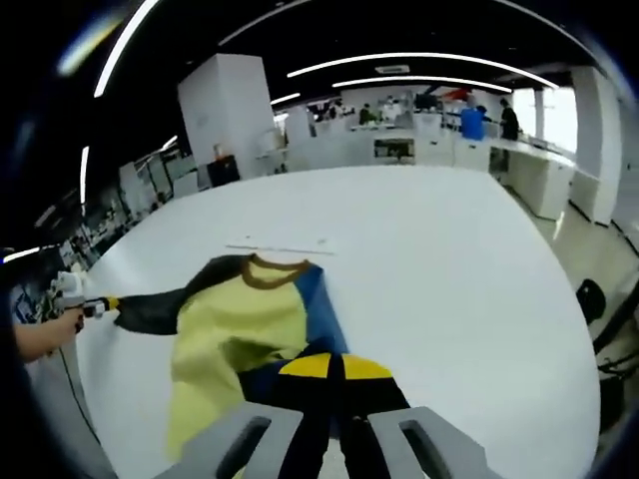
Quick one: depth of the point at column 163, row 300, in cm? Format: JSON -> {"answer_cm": 33.3}
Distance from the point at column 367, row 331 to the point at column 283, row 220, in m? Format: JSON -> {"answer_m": 0.370}
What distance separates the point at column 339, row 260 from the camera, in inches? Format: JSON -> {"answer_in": 13.8}
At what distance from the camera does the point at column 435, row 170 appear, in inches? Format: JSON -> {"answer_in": 25.0}
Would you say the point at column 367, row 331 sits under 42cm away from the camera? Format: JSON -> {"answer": true}
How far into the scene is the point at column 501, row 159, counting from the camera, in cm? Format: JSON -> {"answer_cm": 247.7}
